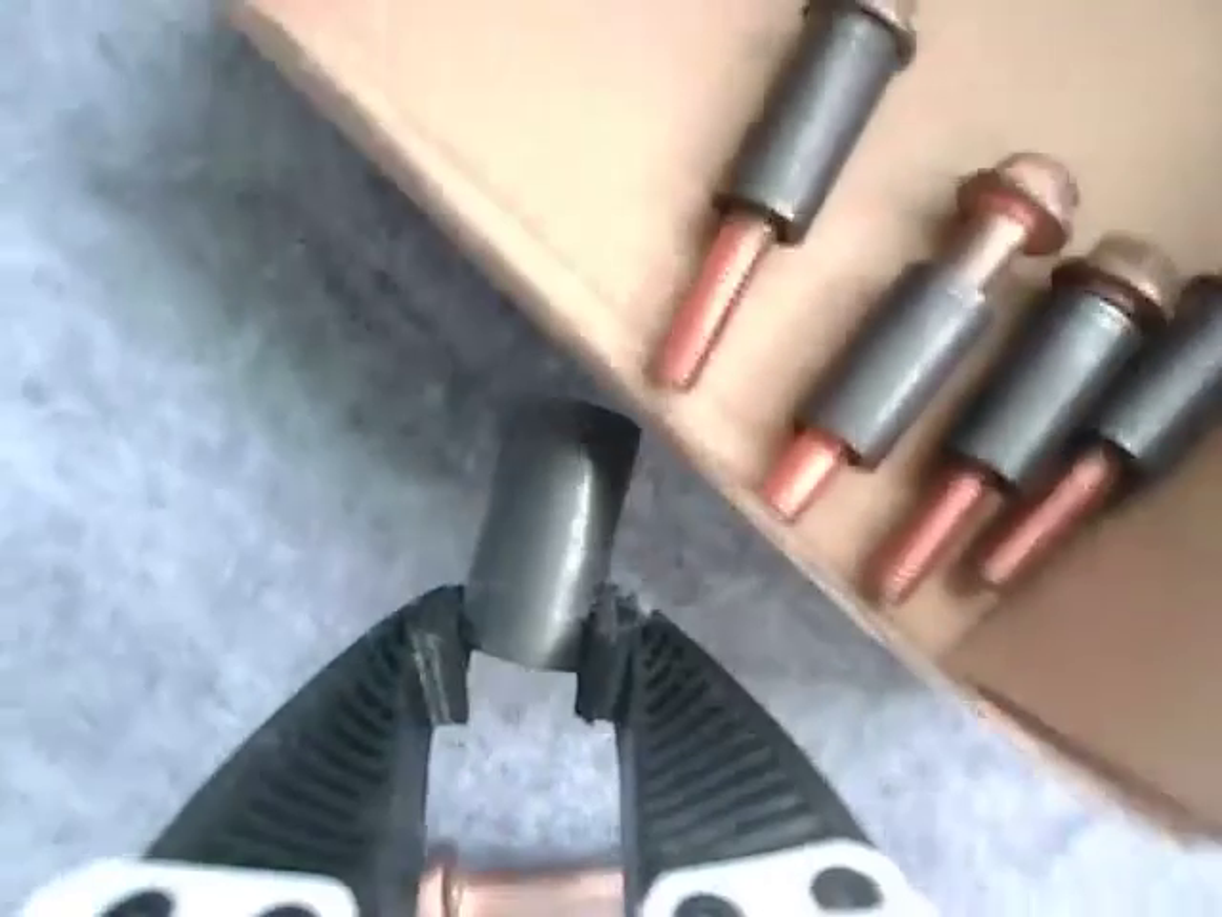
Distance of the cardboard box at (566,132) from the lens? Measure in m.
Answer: Approx. 0.149m
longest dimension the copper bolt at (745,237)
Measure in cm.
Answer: Approx. 3.2cm
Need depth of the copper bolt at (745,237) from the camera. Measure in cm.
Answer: Approx. 14.4cm
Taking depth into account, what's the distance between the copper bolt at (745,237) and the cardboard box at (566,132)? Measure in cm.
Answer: Approx. 3.6cm
